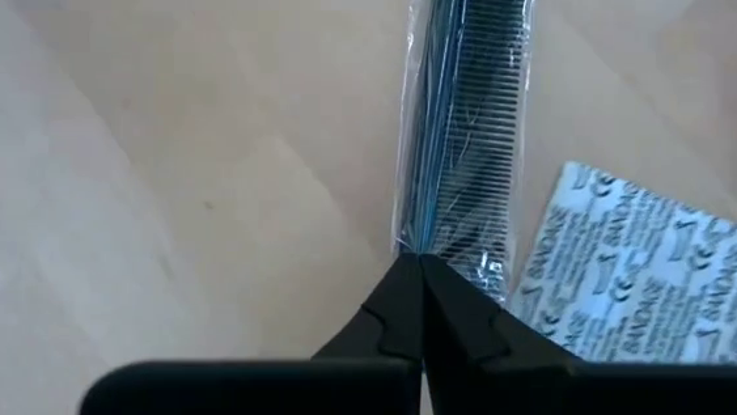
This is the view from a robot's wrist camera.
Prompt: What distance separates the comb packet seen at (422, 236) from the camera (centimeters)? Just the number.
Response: 12.3

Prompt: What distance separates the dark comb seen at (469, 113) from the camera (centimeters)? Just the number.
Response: 12.7

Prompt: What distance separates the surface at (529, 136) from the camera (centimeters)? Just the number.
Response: 12.9

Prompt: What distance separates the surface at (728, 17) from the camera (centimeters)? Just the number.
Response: 12.3

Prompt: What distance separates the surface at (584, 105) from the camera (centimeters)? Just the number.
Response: 12.7

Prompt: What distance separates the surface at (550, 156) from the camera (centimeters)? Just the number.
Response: 12.8

